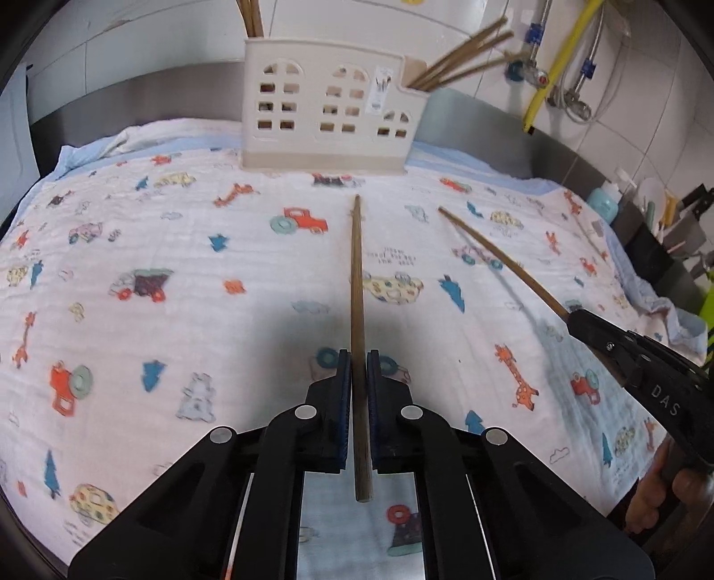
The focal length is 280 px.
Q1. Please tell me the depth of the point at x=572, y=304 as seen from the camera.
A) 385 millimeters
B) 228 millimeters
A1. B) 228 millimeters

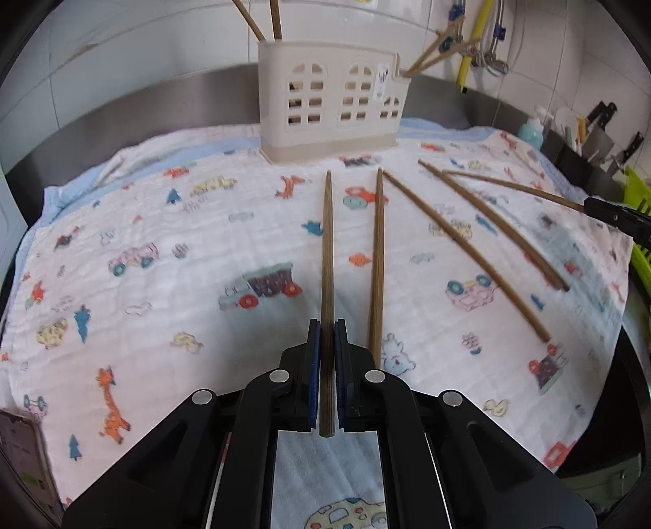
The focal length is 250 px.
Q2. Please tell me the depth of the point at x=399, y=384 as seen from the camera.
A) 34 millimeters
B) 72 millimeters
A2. B) 72 millimeters

